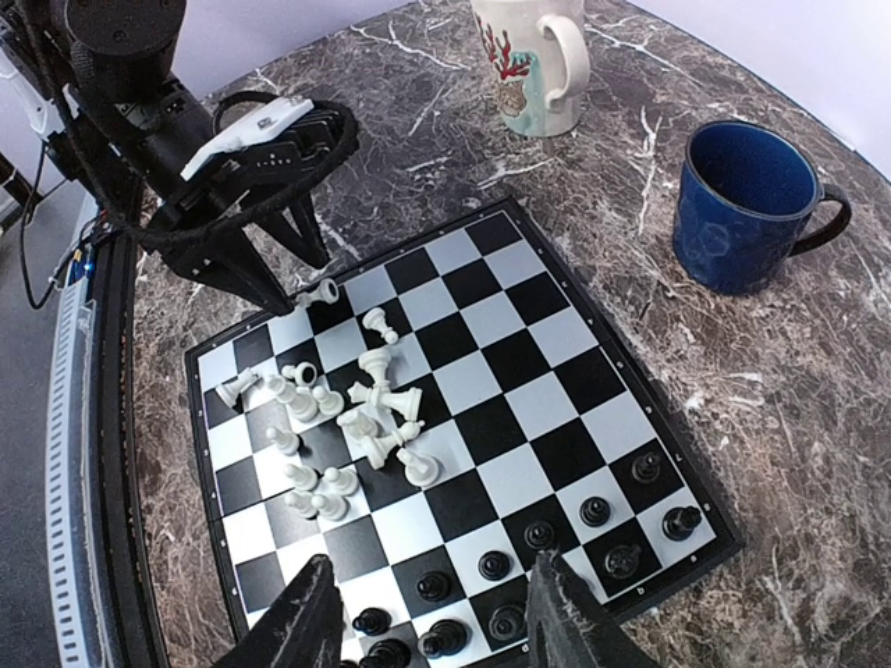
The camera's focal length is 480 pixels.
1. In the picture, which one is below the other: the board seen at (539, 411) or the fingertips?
the fingertips
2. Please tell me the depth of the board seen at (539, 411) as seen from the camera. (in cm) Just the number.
25.8
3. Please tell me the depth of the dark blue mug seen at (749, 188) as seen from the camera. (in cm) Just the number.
26.9
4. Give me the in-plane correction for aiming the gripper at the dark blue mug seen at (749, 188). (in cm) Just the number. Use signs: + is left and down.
[-21.7, -6.2]
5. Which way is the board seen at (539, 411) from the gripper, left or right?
right
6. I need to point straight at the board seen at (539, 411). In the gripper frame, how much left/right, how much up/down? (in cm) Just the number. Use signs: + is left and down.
[-5.8, 6.2]
